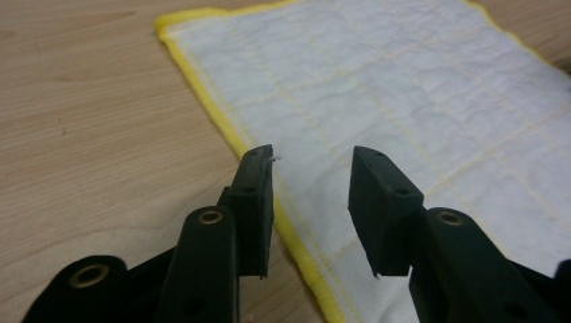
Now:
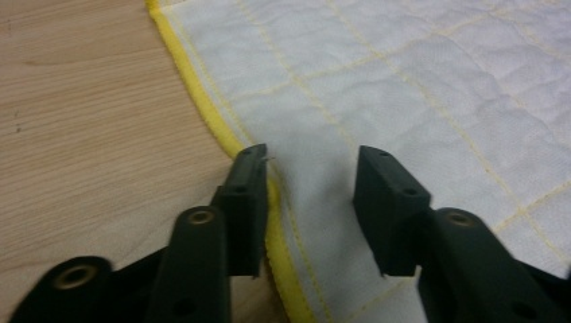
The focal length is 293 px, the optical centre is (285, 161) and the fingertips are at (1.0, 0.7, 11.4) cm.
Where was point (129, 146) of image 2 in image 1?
[158, 143]
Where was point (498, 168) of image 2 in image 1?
[428, 152]
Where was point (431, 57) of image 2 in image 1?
[380, 75]
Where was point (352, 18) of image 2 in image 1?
[320, 44]
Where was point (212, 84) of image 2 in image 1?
[217, 94]
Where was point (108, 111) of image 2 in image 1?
[136, 117]
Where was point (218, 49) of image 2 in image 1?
[220, 67]
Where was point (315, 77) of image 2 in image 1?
[296, 89]
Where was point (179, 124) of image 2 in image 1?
[196, 126]
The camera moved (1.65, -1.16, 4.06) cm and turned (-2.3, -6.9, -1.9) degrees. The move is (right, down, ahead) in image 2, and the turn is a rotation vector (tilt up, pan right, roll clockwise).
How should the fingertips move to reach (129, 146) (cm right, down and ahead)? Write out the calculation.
Match in image 1: (158, 143)
Lens distortion: small
With the camera's turn undone = (158, 143) rotated by (2.3, 6.9, 1.9) degrees = (198, 129)
Parallax in x = 198 - 129 = 69 px
Pixels from centre = 198 - 285 = -87 px
Depth = (focal length * move right - pixels from centre * move ahead) / parallax = (293 * 1.65 - (-87) * 4.06) / 69 = (483.45 - (-353.22)) / 69 = 836.67 / 69 = 12.1 cm
Right of the camera = (x - centre x) * depth / focal length = (129 - 285) * 12.1 / 293 = -6.4 cm
Down from the camera = (y - centre y) * depth / focal length = (146 - 161) * 12.1 / 293 = -0.6 cm
From the fingertips = (right, down, depth) - fingertips = (-6.4, -0.6, 12.1) - (1.0, 0.7, 11.4) = (-7.4, -1.3, 0.7) cm
Between the fingers? no
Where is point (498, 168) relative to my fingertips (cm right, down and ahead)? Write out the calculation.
Match in image 1: (428, 152)
Lens distortion: small
With the camera's turn undone = (428, 152) rotated by (2.3, 6.9, 1.9) degrees = (475, 145)
Parallax in x = 475 - 498 = -23 px
Pixels from centre = 475 - 285 = 190 px
Depth = (focal length * move right - pixels from centre * move ahead) / parallax = (293 * 1.65 - 190 * 4.06) / (-23) = (483.45 - 771.4) / (-23) = -287.95 / (-23) = 12.5 cm
Right of the camera = (x - centre x) * depth / focal length = (498 - 285) * 12.5 / 293 = 9.1 cm
Down from the camera = (y - centre y) * depth / focal length = (168 - 161) * 12.5 / 293 = 0.3 cm
From the fingertips = (right, down, depth) - fingertips = (9.1, 0.3, 12.5) - (1.0, 0.7, 11.4) = (8.1, -0.4, 1.1) cm
Between the fingers? no
